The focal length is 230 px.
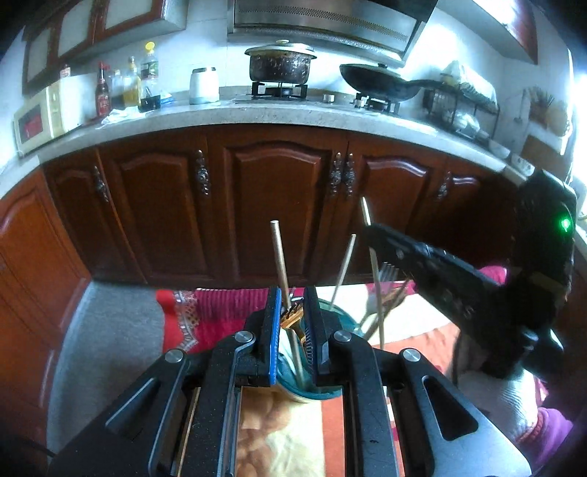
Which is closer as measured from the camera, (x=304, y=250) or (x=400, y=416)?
(x=400, y=416)

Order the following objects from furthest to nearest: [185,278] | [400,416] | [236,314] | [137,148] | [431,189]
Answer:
[185,278]
[431,189]
[137,148]
[236,314]
[400,416]

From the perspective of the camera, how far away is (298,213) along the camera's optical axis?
74.1 cm

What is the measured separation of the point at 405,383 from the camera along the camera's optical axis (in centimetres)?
5.6

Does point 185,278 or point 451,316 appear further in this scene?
point 185,278

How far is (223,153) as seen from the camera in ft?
1.911

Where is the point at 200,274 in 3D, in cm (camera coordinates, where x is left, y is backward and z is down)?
(37.7, -89.1, 14.1)

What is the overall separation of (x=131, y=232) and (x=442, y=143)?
45.65 inches

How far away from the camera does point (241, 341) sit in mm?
77

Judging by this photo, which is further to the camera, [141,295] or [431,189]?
[141,295]

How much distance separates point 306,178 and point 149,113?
1.798ft

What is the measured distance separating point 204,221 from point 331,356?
72.8 cm

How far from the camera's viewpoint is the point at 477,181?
0.691m

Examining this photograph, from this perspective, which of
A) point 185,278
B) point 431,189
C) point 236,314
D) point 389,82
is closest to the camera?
point 236,314

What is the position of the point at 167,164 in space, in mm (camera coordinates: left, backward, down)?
(364, -577, -226)

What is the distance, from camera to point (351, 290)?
376 mm

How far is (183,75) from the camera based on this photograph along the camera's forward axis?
802mm

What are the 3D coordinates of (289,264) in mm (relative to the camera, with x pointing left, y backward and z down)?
(3, -893, 92)

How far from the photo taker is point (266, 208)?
71.9cm

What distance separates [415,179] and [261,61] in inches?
25.76

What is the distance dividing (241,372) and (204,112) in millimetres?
597

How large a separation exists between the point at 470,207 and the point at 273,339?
3.567ft

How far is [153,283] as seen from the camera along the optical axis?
2.991 ft
